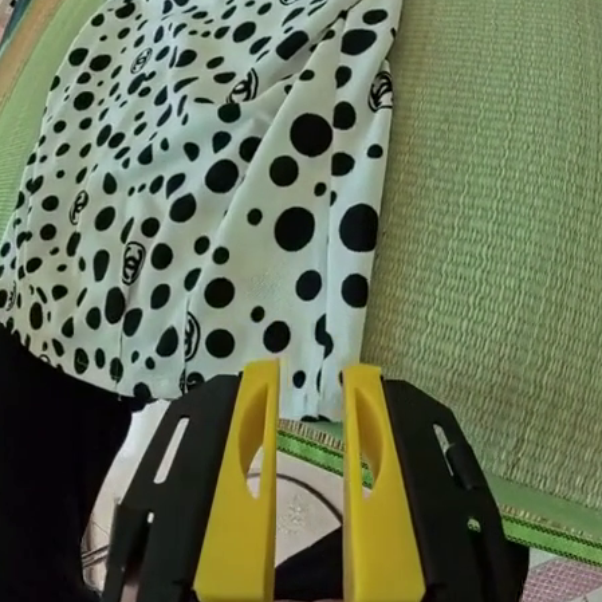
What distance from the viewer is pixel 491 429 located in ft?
0.490

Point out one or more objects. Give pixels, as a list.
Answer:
- green mat (575, 193)

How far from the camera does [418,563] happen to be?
0.055 metres

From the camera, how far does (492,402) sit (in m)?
0.153

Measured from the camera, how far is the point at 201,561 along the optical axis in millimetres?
56
